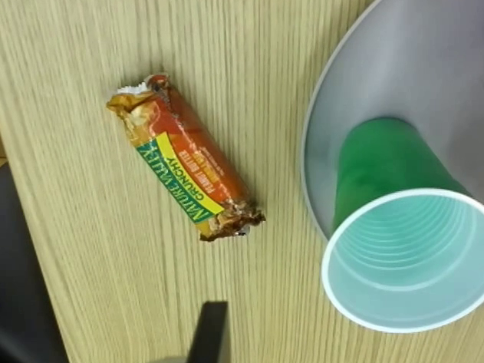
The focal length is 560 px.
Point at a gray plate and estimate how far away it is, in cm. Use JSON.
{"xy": [431, 64], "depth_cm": 33.8}
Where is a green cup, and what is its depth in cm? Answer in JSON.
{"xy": [415, 234], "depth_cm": 34.0}
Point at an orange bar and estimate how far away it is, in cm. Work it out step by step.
Position in the image: (186, 160)
Opposite edges: (133, 87), (240, 235)
Apparent span = sqrt((240 - 133)^2 + (235 - 87)^2) = 183 px
Real span ≈ 11.5 cm
Distance from the camera = focal length * real span / apparent span = 560 * 11.5 / 183 = 35.2 cm
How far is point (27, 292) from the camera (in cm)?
83.4
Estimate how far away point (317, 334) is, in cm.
48.1
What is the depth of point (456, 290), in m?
0.310
